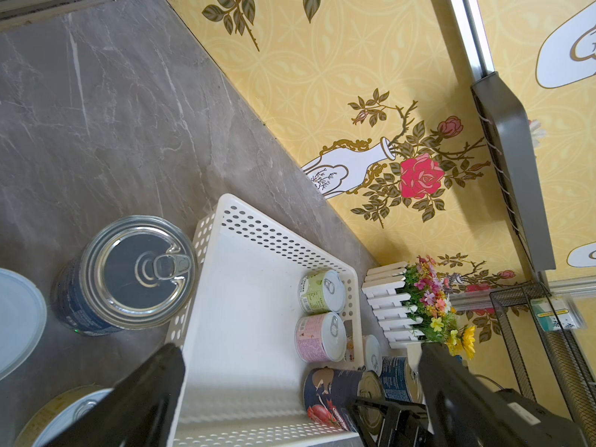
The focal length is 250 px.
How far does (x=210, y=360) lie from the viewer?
0.328m

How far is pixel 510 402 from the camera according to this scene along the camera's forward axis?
24.2 cm

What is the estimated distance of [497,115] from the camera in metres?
0.358

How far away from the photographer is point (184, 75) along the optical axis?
16.88 inches

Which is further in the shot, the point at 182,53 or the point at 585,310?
the point at 585,310

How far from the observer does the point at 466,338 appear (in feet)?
1.966

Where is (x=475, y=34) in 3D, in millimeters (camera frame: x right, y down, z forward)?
(281, -282, 388)

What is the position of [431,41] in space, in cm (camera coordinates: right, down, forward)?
(23.1, -29.6, 42.6)

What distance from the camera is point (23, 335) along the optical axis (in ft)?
0.576

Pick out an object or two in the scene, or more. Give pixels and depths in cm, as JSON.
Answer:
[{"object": "green can", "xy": [319, 292], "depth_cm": 46.9}, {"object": "pink can", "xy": [319, 336], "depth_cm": 43.1}, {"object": "dark blue can", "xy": [124, 274], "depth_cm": 19.1}, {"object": "white perforated basket", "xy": [258, 217], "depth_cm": 38.3}]

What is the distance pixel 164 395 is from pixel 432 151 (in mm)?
634

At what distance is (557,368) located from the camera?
634 millimetres

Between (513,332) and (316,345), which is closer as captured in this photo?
(316,345)

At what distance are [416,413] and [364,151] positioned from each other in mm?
480

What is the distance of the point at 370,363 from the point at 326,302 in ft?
0.565

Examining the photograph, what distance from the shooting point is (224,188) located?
1.405 feet

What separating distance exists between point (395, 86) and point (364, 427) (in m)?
0.535

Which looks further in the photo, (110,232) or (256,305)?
(256,305)
